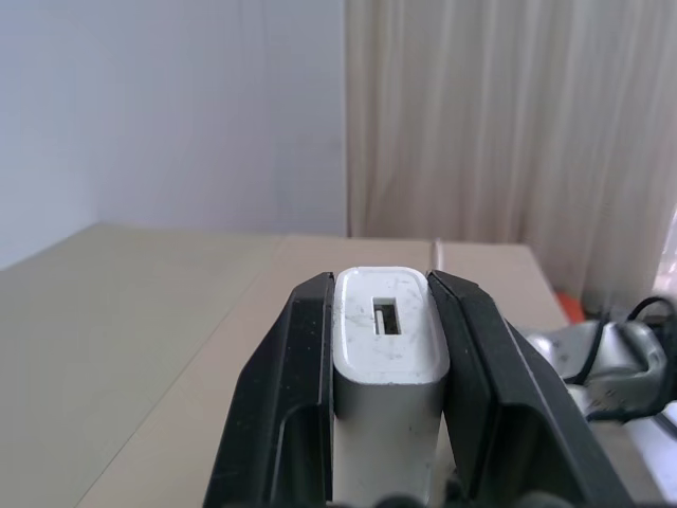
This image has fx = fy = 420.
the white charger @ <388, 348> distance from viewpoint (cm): 7.5
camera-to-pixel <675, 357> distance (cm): 27.6
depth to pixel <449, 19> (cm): 127.0
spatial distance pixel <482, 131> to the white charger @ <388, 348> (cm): 148.4
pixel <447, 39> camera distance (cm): 129.7
